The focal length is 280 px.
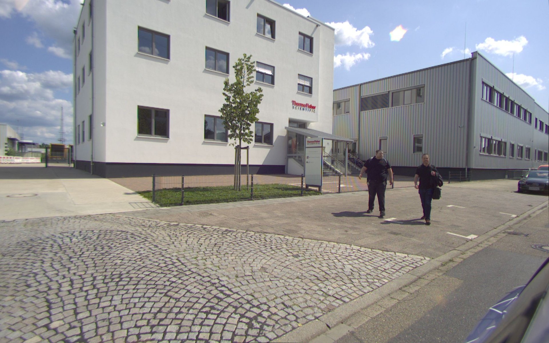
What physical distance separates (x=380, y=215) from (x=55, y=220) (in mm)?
8103

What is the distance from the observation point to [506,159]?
30987 mm

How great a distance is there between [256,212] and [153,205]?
10.3ft

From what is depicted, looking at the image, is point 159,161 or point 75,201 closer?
point 75,201

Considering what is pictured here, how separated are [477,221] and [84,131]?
1024 inches

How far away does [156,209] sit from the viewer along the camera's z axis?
25.5 feet

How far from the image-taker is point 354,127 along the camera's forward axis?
34.2 metres

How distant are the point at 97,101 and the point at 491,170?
3494 centimetres

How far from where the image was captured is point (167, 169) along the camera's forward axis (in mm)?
17772

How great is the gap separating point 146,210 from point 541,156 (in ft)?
202

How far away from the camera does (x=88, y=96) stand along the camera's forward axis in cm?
2111

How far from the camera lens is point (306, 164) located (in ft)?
44.0

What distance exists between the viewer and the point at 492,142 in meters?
27.9

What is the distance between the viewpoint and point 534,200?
12980 mm

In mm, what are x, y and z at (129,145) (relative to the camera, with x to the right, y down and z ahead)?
(-8164, -1282, 16384)

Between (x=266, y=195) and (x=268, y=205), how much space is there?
144 cm

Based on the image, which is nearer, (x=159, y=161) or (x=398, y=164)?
(x=159, y=161)

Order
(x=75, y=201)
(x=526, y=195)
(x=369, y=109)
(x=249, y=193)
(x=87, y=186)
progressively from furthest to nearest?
(x=369, y=109), (x=526, y=195), (x=87, y=186), (x=249, y=193), (x=75, y=201)

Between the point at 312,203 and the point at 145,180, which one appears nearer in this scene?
the point at 312,203

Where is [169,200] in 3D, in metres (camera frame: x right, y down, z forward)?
(-3.12, 0.96, 8.73)

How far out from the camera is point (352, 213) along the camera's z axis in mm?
8194

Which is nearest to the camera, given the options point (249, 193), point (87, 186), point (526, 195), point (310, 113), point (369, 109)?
point (249, 193)

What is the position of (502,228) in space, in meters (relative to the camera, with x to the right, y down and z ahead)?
(5.93, 1.49, 7.25)
